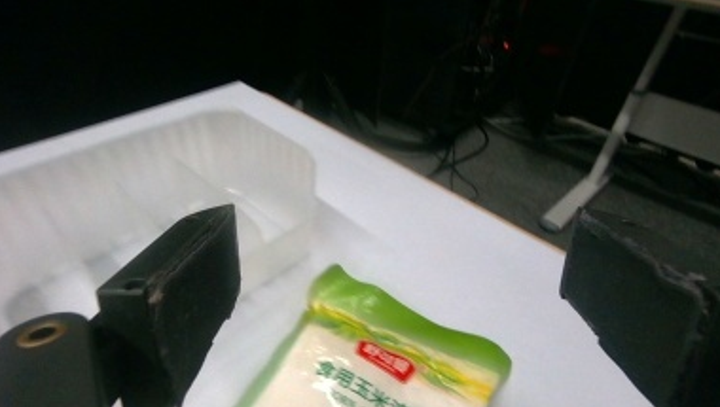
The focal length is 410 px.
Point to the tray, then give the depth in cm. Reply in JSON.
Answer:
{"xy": [101, 211], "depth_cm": 34.1}

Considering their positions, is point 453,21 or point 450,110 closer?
point 453,21

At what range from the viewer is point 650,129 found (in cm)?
145.7

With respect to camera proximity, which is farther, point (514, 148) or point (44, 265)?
point (514, 148)

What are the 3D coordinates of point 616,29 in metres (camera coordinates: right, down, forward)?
(1.126, -0.765, 1.806)

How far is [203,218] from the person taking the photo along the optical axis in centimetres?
8.4

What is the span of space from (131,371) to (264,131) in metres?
0.32

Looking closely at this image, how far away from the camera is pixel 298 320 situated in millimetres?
315

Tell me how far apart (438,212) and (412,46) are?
4.391ft

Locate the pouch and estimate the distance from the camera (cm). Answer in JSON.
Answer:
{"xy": [370, 375], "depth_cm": 25.0}

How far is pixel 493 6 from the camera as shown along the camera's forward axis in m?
1.75

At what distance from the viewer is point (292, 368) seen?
0.827ft

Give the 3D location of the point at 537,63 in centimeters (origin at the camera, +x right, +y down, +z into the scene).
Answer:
(88.2, -69.7, 205.2)

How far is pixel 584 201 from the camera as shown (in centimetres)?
153.8

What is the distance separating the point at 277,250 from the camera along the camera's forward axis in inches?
12.65

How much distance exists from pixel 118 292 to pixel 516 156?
192.5 centimetres

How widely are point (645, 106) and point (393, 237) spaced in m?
1.47

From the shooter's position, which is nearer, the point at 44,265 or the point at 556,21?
the point at 44,265

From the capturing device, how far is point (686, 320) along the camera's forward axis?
62 mm
